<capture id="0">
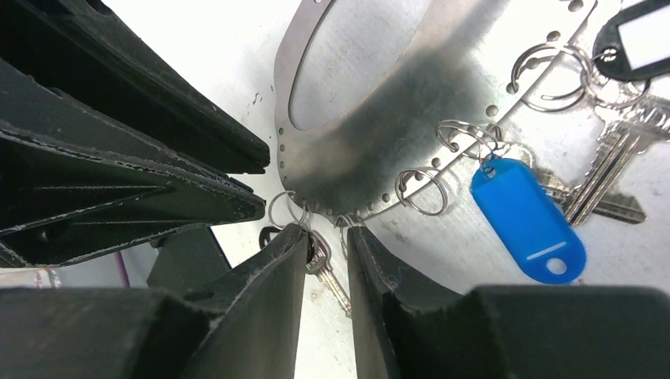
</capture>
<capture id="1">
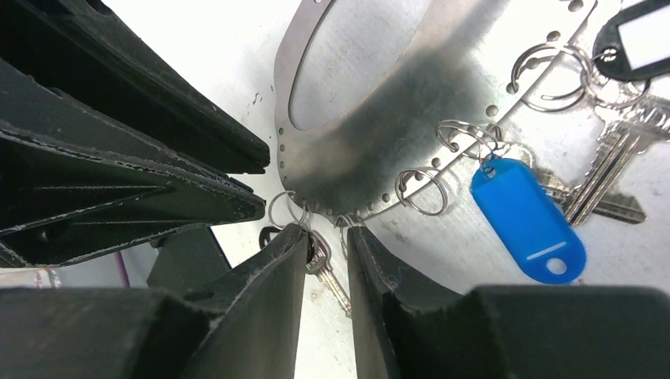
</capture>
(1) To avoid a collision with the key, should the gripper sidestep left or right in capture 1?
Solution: left
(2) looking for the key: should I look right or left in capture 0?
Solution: right
